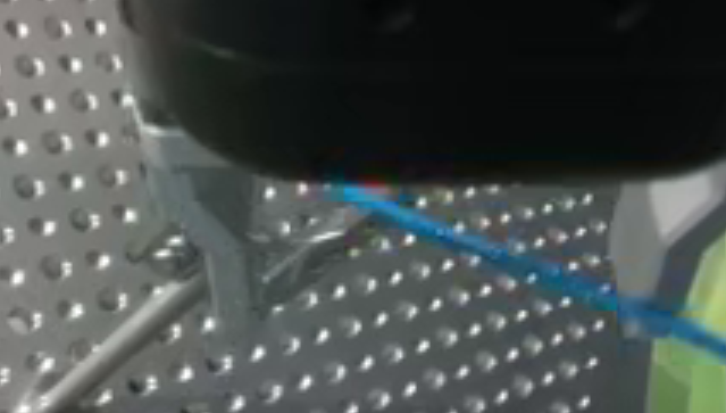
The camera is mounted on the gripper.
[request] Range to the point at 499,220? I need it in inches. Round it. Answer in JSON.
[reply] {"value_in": 17}
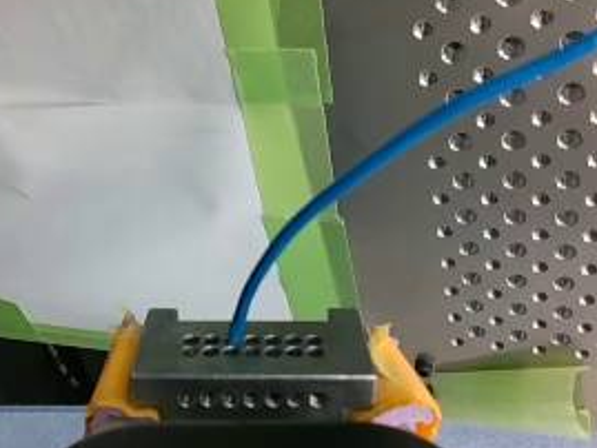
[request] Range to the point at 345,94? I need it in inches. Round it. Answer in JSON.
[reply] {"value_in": 11}
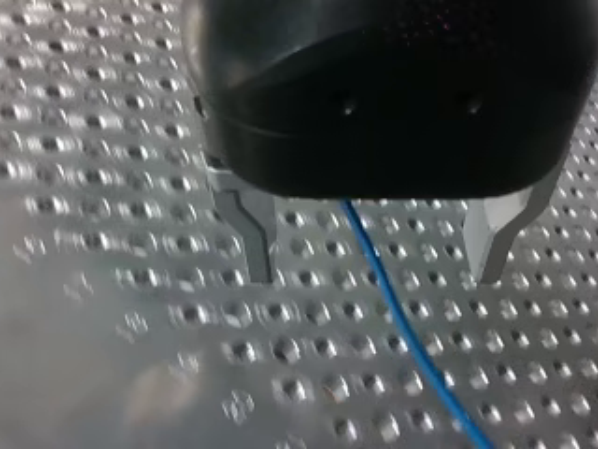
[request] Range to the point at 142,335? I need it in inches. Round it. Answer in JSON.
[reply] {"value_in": 7}
